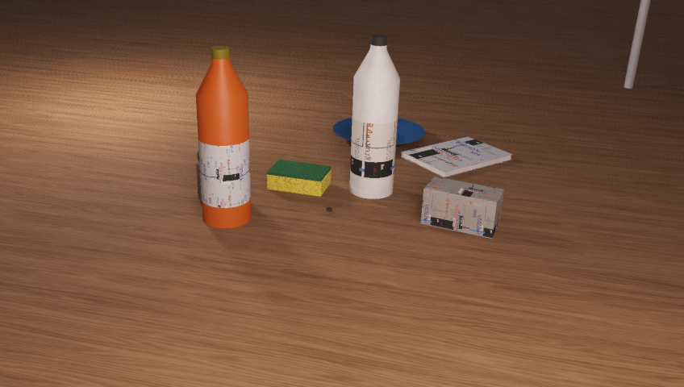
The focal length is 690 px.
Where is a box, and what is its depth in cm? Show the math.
Pixel: (462, 206)
Edge pixels: (423, 200), (500, 214)
Span in the image = √((500 - 423)² + (214 - 200)²) = 78 px
True span ≈ 13.7 cm
Depth = focal length × true span / span in the image = 690 × 13.7 / 78 = 121.2 cm
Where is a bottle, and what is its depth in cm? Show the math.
Pixel: (374, 123)
Edge pixels: (372, 198), (378, 35)
Span in the image = √((378 - 372)² + (198 - 35)²) = 163 px
True span ≈ 31.5 cm
Depth = focal length × true span / span in the image = 690 × 31.5 / 163 = 133.3 cm
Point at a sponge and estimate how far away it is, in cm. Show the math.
Pixel: (298, 177)
Edge pixels: (267, 173), (330, 182)
Span in the image = √((330 - 267)² + (182 - 173)²) = 64 px
True span ≈ 12.7 cm
Depth = focal length × true span / span in the image = 690 × 12.7 / 64 = 136.9 cm
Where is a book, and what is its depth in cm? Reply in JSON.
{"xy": [456, 156], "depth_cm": 156.4}
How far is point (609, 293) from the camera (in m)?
1.07
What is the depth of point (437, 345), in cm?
93.1
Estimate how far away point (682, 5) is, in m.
4.07
